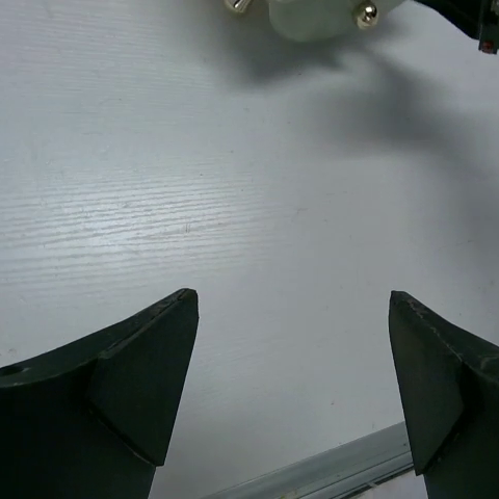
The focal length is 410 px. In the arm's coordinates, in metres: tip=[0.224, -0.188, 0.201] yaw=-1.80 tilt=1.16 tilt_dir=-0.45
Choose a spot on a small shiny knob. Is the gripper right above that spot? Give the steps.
Small shiny knob: pixel (370, 18)
Spot straight below the gripper: (192, 324)
Gap right in the image ≈ 0.120 m
Gap up in the image ≈ 0.263 m
Image right, in the arm's axes = (cos(yaw), sin(yaw)) = (cos(-1.80), sin(-1.80)) = (-0.227, -0.974)
Image up, in the arm's axes = (-sin(yaw), cos(yaw)) = (0.974, -0.227)
Move = gap right × image right + gap up × image up = 0.120 × (-0.227, -0.974) + 0.263 × (0.974, -0.227) = (0.229, -0.177) m
Goal = tip + move = (0.224, -0.188) + (0.229, -0.177) = (0.453, -0.365) m
Distance to move = √(0.229² + (-0.177)²) = 0.289 m
Lined up (within 0.02 m)? 0.289 ≥ 0.02, so no
